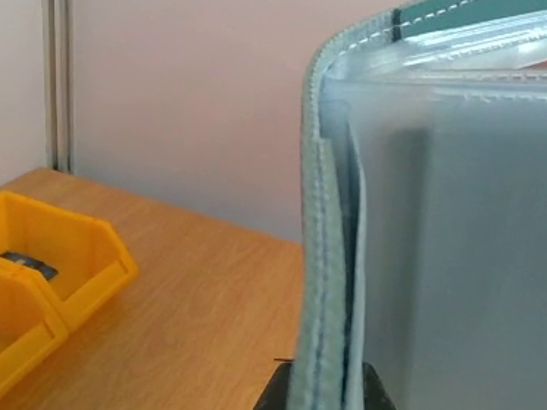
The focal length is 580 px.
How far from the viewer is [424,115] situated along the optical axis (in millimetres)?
78

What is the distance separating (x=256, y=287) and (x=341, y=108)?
645 mm

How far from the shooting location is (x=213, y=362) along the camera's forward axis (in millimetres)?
595

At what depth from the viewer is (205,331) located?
63.4cm

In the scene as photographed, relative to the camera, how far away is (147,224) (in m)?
0.81

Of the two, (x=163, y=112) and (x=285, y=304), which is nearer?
(x=285, y=304)

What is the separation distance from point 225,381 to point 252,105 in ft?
1.28

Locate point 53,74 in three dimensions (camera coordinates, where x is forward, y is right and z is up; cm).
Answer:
(87.3, -32.4, 19.4)

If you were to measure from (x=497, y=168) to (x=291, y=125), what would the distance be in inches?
28.65

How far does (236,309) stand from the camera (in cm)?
67.3

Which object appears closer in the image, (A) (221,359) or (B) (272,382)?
(B) (272,382)

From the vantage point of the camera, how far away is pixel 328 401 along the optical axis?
0.216 ft

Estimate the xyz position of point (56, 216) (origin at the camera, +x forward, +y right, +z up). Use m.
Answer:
(0.667, -0.242, -0.013)

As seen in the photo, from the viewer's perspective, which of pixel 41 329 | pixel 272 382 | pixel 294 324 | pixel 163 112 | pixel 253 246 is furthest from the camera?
pixel 163 112

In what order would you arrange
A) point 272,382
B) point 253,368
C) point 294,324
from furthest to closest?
1. point 294,324
2. point 253,368
3. point 272,382

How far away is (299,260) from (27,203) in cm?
34.0

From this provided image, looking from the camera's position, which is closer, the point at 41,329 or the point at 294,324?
the point at 41,329

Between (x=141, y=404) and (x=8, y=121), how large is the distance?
492 mm

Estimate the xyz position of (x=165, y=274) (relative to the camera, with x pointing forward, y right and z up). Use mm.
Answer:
(717, -130, -84)

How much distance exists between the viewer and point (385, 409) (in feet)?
0.25

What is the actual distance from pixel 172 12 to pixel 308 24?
0.19 metres

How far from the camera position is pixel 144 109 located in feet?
2.84

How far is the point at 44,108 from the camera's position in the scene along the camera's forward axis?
897 millimetres
